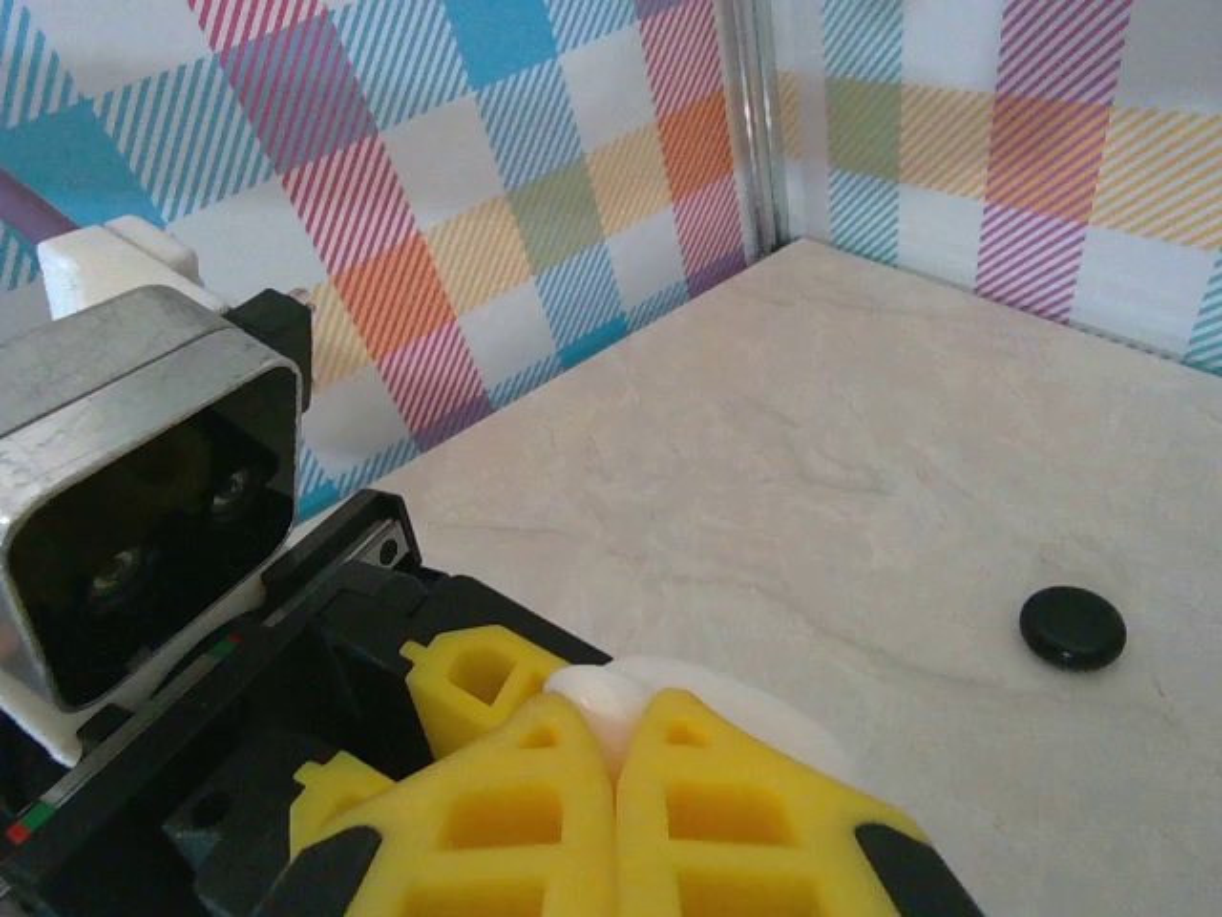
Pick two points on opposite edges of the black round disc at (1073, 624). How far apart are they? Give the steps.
True size ≈ 4.6 cm
Edge pixels: (1073, 587), (1073, 669)
Apparent size = 669 - 587 = 82 px
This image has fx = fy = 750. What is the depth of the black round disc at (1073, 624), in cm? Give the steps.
Depth = focal length × true size / apparent size = 750 × 4.6 / 82 = 42.1 cm
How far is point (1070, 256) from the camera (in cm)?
59.0
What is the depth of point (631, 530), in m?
0.552
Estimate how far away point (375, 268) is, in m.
0.643
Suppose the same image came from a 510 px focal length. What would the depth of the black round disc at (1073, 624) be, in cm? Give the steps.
Depth = focal length × true size / apparent size = 510 × 4.6 / 82 = 28.6 cm
